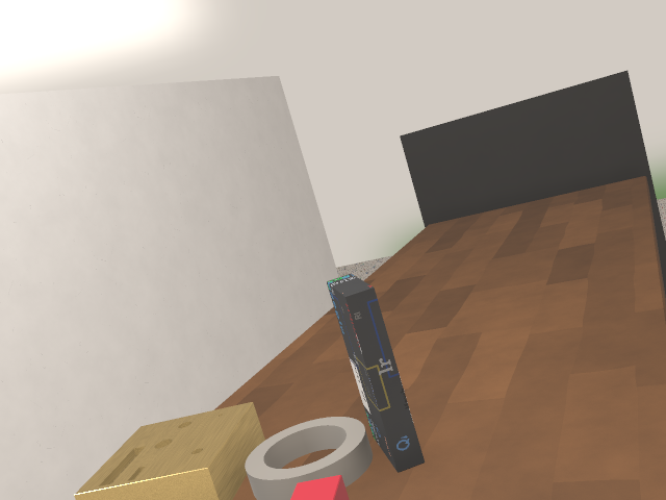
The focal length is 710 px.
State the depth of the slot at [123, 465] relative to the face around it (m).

0.007

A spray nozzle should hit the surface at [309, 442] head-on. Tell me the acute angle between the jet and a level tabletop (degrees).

0

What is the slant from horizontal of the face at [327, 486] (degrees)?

0

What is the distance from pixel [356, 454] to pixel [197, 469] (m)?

0.133

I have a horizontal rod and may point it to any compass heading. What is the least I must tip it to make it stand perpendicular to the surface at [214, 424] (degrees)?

90

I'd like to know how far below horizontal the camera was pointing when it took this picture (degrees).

8

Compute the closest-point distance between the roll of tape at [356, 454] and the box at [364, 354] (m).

0.008

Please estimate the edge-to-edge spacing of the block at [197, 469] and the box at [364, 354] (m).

0.120

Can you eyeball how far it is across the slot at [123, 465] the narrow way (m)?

0.013

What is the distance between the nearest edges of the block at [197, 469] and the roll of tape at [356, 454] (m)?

0.014

